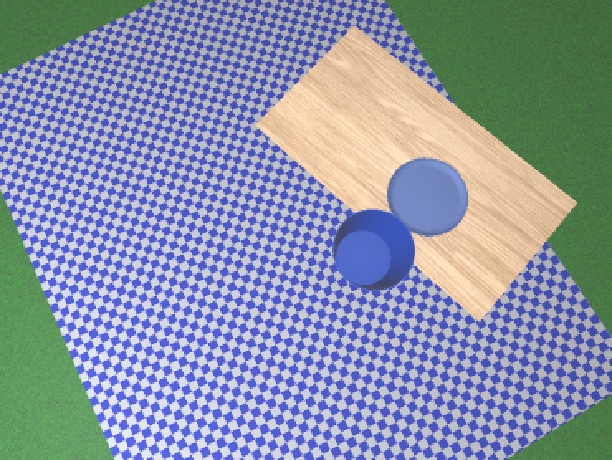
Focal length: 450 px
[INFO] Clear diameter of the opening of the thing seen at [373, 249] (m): 0.142
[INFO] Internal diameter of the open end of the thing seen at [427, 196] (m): 0.164
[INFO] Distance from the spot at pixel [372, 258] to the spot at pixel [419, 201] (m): 0.158
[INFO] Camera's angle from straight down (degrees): 10
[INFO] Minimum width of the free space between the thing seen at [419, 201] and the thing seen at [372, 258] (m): 0.040
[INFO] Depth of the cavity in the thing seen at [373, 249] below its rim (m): 0.126
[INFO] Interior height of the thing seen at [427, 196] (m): 0.012
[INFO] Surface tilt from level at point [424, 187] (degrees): 0
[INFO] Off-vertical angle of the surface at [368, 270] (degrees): 90
